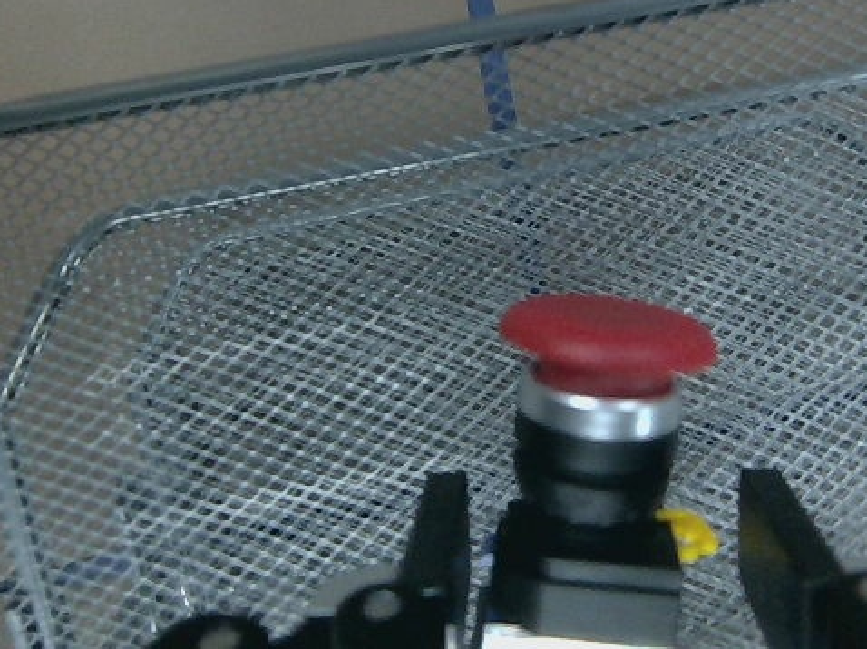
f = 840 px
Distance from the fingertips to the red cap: 0.033 metres.
